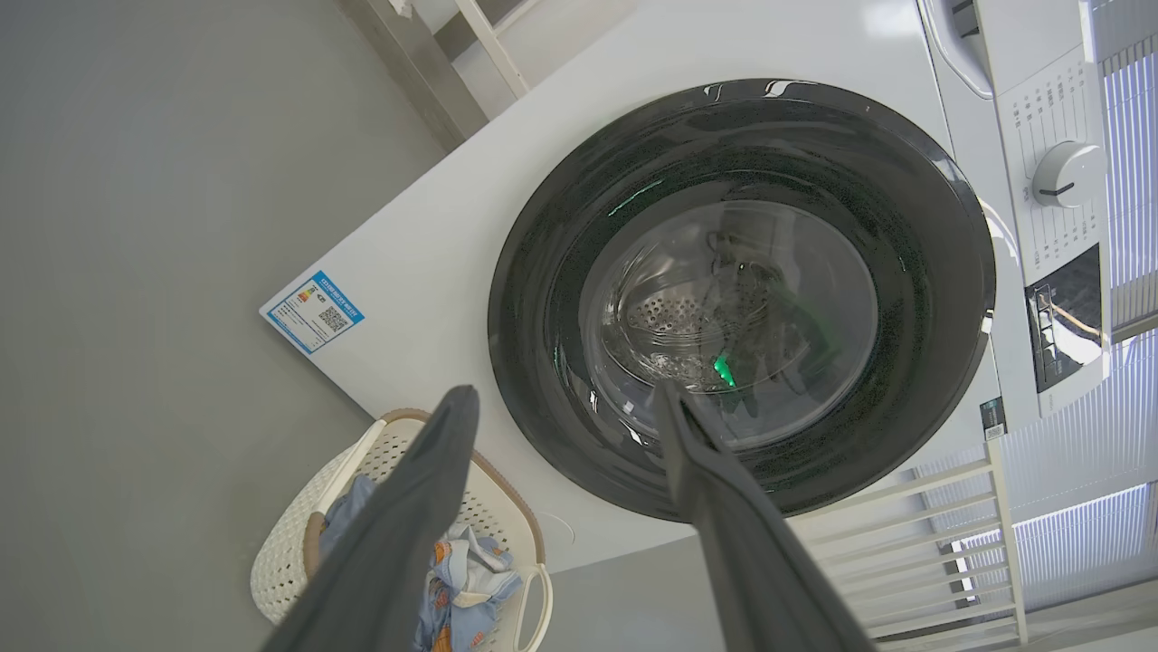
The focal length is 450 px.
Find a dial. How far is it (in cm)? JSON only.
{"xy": [1068, 173], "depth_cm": 33.9}
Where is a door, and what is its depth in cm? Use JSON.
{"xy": [543, 271], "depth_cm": 40.7}
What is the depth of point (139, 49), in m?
0.513
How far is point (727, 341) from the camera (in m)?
0.505
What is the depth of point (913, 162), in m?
0.337
